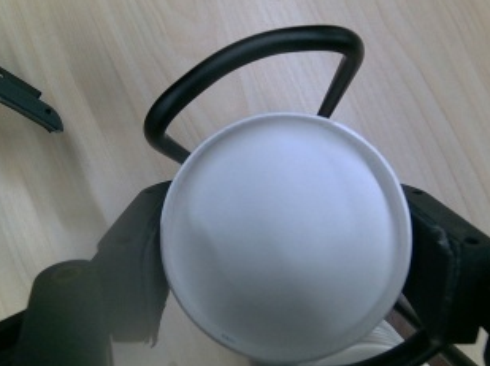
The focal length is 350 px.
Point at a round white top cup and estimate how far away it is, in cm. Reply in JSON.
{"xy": [287, 238], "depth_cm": 7.7}
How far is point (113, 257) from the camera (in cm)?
6.8
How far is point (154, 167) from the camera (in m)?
0.220
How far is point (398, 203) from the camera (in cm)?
7.7
